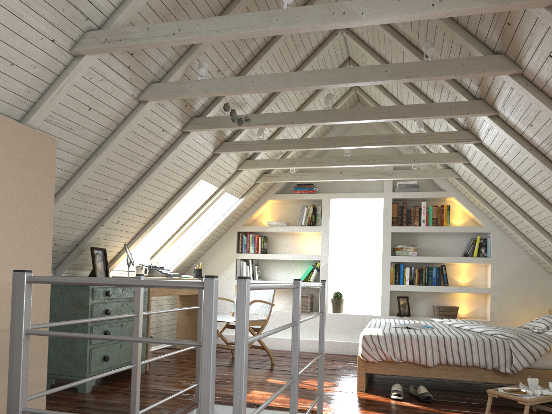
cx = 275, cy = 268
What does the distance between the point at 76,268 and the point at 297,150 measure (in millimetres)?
2074

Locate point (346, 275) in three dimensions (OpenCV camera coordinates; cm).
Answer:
(86, 8, 578)

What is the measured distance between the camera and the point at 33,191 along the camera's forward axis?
2.40 m

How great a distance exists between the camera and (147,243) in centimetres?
481

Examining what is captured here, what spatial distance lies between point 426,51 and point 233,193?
287cm

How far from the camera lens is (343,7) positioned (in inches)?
76.1

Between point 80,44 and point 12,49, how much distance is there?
309mm

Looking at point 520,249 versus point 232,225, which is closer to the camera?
point 520,249

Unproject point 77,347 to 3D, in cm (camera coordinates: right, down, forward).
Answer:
(-137, 54, 327)

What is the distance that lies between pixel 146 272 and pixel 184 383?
129 cm

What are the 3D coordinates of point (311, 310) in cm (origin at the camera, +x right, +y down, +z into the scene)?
(42, 49, 558)

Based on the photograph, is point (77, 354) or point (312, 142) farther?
point (312, 142)

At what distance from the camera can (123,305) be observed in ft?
11.9

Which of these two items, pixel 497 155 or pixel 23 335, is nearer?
pixel 23 335

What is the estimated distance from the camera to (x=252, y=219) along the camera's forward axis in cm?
582

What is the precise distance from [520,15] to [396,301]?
3.77 metres

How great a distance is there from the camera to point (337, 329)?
543cm

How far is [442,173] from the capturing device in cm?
468

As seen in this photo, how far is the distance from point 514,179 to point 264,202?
9.59 feet

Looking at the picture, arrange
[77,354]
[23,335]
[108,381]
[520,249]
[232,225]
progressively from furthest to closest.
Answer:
[232,225] → [520,249] → [108,381] → [77,354] → [23,335]

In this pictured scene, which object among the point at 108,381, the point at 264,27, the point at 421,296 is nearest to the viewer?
the point at 264,27

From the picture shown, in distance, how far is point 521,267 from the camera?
4962mm

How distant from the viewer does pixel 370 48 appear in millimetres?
3745
